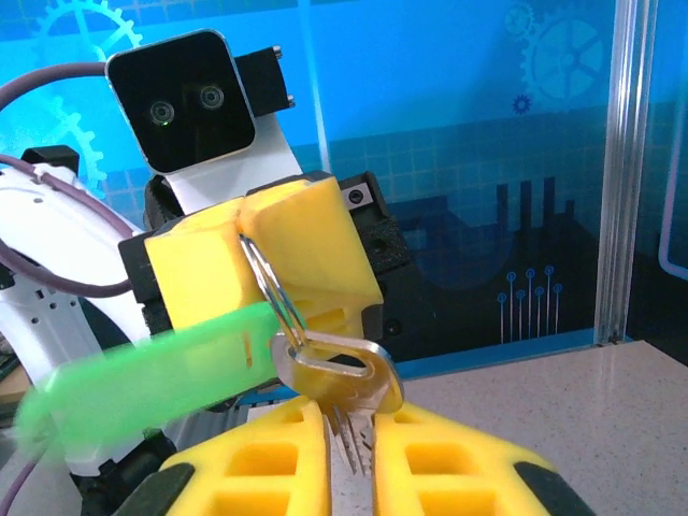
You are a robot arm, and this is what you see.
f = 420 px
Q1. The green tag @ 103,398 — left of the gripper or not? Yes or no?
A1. Yes.

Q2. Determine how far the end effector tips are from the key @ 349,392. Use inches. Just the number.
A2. 0.6

